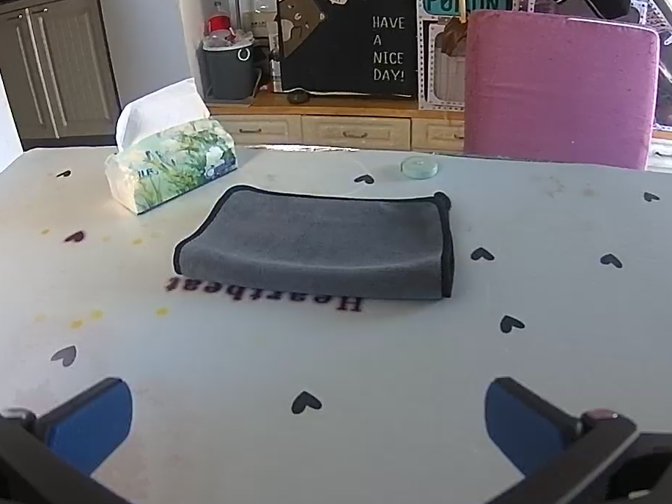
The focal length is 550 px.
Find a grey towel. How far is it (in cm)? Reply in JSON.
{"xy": [258, 239], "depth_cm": 64.2}
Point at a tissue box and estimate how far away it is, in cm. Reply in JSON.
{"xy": [168, 164], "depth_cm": 73.7}
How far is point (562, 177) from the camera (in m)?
0.748
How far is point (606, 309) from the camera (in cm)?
51.6
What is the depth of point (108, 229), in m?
0.714
